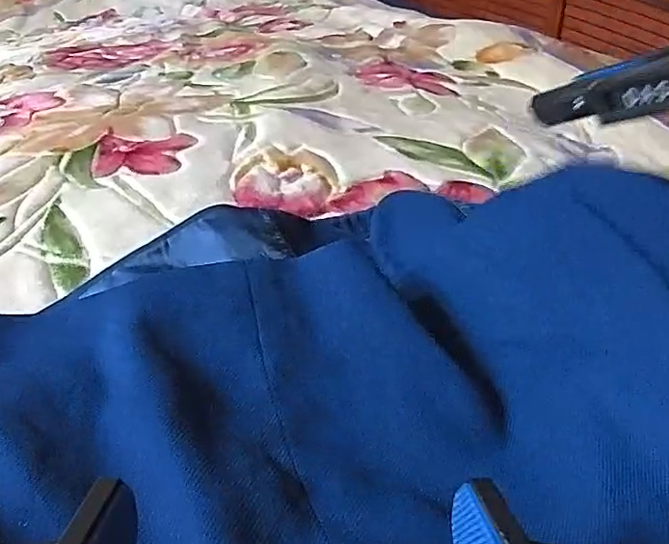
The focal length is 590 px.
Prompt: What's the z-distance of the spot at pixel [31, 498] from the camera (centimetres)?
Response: 15.2 centimetres

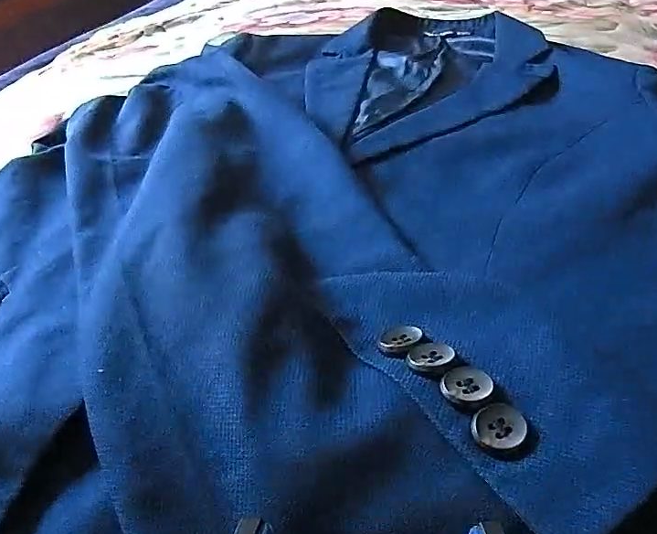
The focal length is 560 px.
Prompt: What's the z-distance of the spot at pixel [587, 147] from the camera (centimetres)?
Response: 30.0 centimetres

